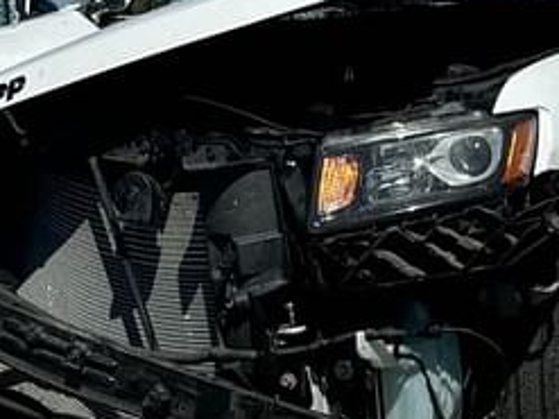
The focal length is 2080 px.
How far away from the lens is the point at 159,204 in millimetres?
4008

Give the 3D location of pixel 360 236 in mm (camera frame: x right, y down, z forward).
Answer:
(146, 49, 3715)

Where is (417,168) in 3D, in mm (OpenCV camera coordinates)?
(250, -74, 3753)

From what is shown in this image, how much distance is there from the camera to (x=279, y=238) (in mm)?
3803

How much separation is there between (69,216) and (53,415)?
0.39m

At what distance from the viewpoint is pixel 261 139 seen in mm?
3921

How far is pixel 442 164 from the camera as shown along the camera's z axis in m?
3.75

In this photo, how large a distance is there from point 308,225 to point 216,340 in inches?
12.4

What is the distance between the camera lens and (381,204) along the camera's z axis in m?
3.72

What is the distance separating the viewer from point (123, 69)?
13.0ft

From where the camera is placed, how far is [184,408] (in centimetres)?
375

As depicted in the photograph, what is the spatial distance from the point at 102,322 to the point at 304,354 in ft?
1.52

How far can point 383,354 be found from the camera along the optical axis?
3.81 meters

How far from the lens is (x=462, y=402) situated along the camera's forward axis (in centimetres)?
394

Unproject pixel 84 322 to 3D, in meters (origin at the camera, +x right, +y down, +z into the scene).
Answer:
(-0.38, 0.22, 4.09)
